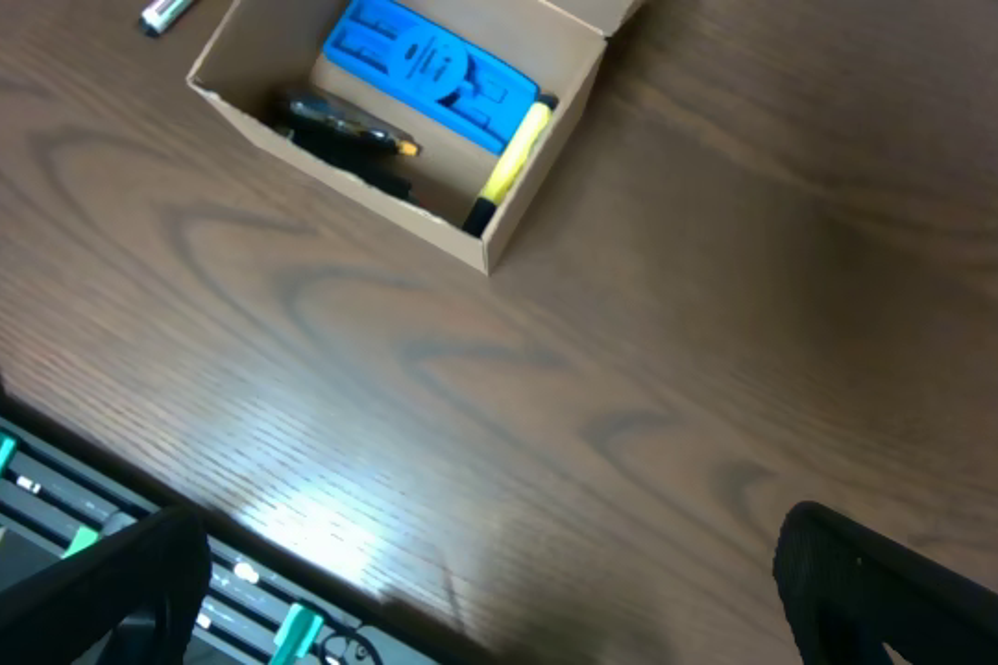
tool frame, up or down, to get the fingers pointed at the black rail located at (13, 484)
Down
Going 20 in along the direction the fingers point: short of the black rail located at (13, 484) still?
Nope
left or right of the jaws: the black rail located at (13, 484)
Left
